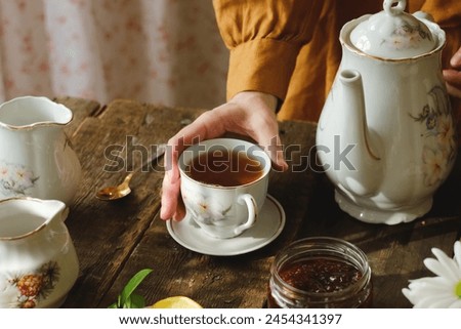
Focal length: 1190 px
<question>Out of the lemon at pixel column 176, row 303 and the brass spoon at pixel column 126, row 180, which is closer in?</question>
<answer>Closer: the lemon</answer>
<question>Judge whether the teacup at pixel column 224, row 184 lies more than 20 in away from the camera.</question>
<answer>Yes</answer>
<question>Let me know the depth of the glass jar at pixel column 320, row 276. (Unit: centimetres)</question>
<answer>126.9 cm or so.</answer>
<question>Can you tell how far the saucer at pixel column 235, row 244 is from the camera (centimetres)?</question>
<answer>136.3 cm, roughly.</answer>
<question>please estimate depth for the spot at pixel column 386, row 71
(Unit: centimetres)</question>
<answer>Around 130.8 cm.</answer>
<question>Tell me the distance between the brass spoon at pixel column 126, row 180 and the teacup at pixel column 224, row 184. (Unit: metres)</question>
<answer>Approximately 0.166 m.</answer>
